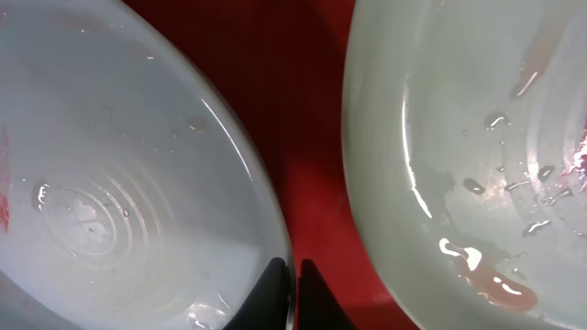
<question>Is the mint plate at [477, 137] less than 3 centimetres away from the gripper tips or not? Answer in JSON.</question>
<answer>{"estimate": false}</answer>
